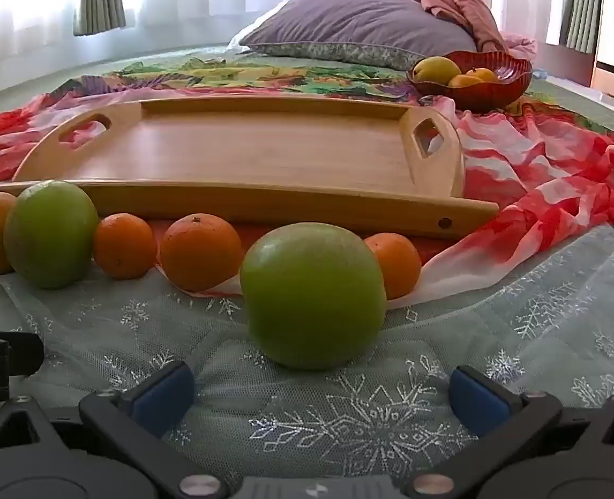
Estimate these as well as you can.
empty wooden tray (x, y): <270, 147>
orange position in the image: <396, 263>
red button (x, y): Red button not visible.
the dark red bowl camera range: 52.0 cm.
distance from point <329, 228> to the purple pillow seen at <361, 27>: 97.3 cm.
